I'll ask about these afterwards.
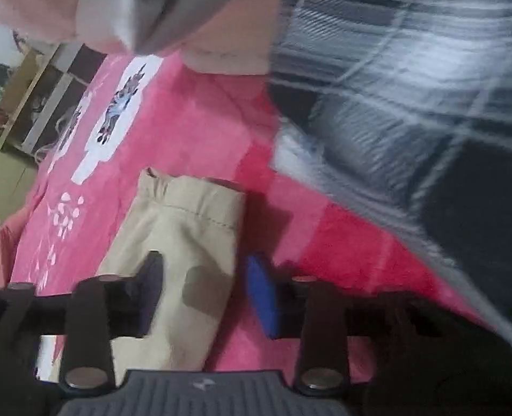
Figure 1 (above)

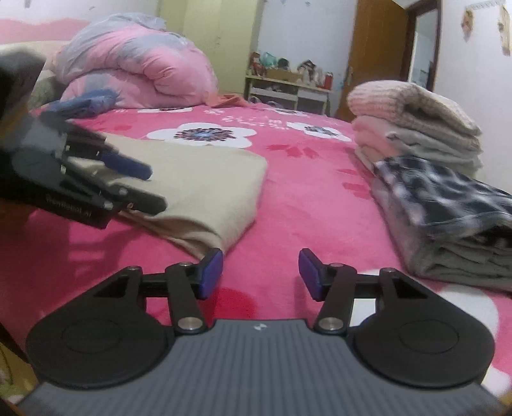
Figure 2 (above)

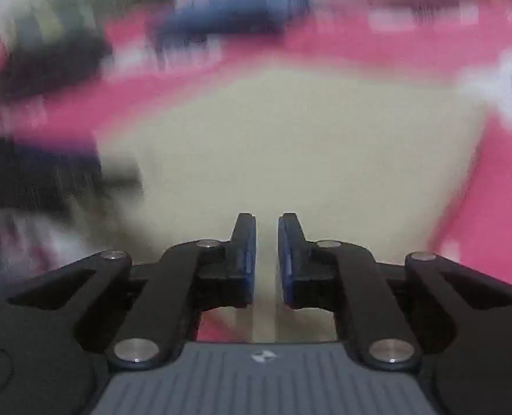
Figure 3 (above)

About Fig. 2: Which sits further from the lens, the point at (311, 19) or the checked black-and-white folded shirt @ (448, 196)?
The point at (311, 19).

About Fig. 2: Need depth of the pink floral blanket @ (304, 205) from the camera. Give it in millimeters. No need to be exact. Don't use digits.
Two hundred ninety-one millimetres.

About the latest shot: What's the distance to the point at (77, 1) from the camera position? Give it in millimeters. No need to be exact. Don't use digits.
Nine hundred sixty-five millimetres.

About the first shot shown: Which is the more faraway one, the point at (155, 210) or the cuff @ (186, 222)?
The point at (155, 210).

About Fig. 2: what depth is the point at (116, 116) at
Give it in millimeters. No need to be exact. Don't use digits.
Six hundred sixty-eight millimetres.

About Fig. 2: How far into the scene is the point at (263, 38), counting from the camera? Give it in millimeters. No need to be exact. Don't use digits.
Two thousand two hundred twenty-five millimetres.

